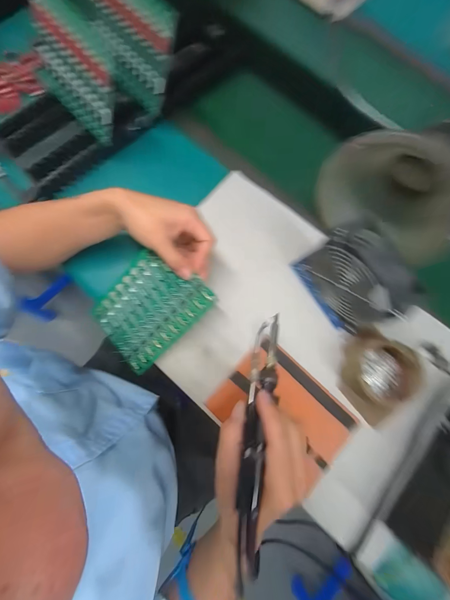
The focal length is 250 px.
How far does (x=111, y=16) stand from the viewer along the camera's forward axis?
35.8 cm

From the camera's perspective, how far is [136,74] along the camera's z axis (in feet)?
1.27

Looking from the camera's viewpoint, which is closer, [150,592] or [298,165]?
[150,592]

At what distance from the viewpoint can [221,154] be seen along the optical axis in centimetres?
44.0

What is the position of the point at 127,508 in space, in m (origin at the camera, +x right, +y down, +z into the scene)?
(-0.101, 0.217, 0.257)

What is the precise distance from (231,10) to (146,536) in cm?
87.7

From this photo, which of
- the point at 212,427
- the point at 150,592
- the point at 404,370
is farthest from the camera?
the point at 212,427

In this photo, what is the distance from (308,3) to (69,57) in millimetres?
506

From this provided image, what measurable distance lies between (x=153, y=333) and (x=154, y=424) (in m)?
0.16

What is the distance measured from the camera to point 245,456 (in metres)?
0.23

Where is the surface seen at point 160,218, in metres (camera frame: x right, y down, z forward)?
(-0.075, -0.096, 0.291)

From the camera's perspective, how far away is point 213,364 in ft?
1.17

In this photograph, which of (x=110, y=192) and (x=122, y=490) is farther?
(x=110, y=192)

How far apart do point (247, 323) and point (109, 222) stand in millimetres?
234

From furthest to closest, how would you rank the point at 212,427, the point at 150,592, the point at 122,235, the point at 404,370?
1. the point at 212,427
2. the point at 122,235
3. the point at 404,370
4. the point at 150,592

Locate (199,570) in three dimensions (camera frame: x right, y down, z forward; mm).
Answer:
(-27, 289, 265)

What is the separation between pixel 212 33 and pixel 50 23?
27.3 cm

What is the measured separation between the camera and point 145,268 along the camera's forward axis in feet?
1.11

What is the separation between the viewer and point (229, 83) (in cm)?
45.8

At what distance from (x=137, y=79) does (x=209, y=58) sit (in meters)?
0.15

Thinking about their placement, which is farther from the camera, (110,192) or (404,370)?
(404,370)

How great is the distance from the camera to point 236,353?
0.36m

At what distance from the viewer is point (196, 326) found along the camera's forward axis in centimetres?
37.1
